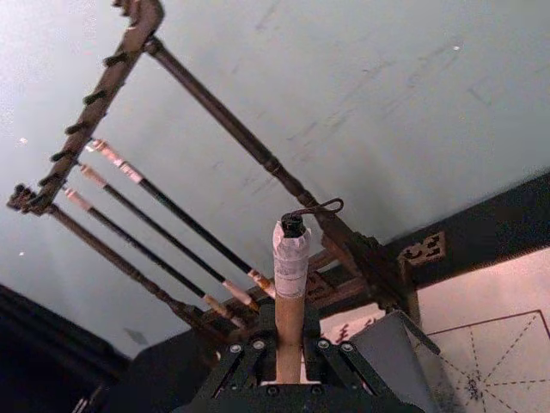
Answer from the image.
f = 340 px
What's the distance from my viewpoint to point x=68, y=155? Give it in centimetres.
roughly 31.6cm
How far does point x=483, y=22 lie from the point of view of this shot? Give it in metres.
roughly 0.271m
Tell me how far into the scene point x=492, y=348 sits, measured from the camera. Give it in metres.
roughly 0.253m
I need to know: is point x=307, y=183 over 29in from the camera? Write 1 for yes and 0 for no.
0
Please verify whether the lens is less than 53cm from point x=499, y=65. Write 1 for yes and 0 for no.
1
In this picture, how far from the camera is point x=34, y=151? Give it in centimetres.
roughly 51.9cm
